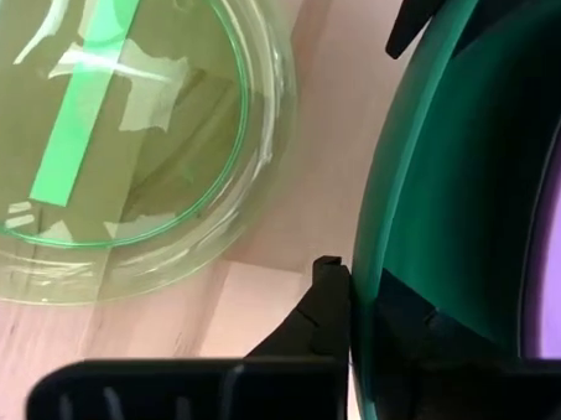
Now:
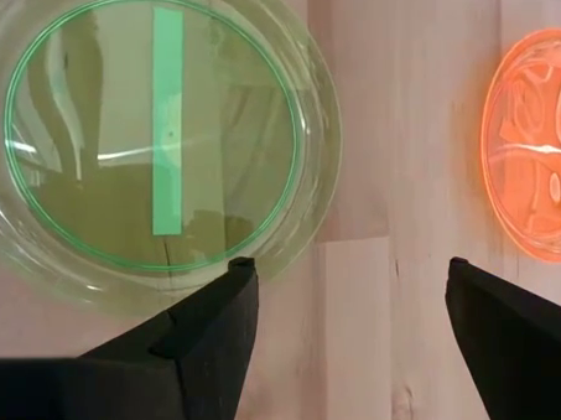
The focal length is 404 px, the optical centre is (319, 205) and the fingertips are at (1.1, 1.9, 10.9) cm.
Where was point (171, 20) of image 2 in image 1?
out of view
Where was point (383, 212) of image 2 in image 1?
[306, 249]
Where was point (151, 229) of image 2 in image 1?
[29, 190]
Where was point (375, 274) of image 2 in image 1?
[275, 308]
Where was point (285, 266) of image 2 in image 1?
[185, 274]
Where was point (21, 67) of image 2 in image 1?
out of view
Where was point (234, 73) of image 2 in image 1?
[194, 47]
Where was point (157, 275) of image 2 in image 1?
[19, 244]
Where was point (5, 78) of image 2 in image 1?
out of view
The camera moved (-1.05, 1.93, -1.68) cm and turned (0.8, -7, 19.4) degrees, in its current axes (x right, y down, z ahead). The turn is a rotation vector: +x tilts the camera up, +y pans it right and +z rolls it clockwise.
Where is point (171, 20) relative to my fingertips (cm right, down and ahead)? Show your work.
In image 1: out of view, so can't triangulate
Depth ~ 17.9 cm
Right of the camera = (x - centre x) * depth / focal length = (171 - 319) * 17.9 / 404 = -6.6 cm
Down from the camera = (y - centre y) * depth / focal length = (20 - 205) * 17.9 / 404 = -8.2 cm
Offset = (right, down, depth) - fingertips = (-6.6, -8.2, 17.9) - (1.1, 1.9, 10.9) = (-7.7, -10.1, 7.0) cm
Between the fingers? no
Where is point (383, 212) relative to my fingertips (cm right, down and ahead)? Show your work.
In image 1: (306, 249)
Lens distortion: small
With the camera's turn undone = (306, 249) rotated by (-0.8, 7, -19.4) degrees = (371, 248)
Parallax in y = 248 - 212 = 36 px
Pixels from centre = 248 - 205 = 43 px
Depth = (focal length * move down - pixels from centre * move ahead) / parallax = (404 * 1.93 - 43 * (-1.68)) / 36 = (779.72 - (-72.24)) / 36 = 851.96 / 36 = 23.7 cm
Right of the camera = (x - centre x) * depth / focal length = (383 - 319) * 23.7 / 404 = 3.8 cm
Down from the camera = (y - centre y) * depth / focal length = (212 - 205) * 23.7 / 404 = 0.4 cm
Offset = (right, down, depth) - fingertips = (3.8, 0.4, 23.7) - (1.1, 1.9, 10.9) = (2.7, -1.5, 12.8) cm
Between the fingers? no
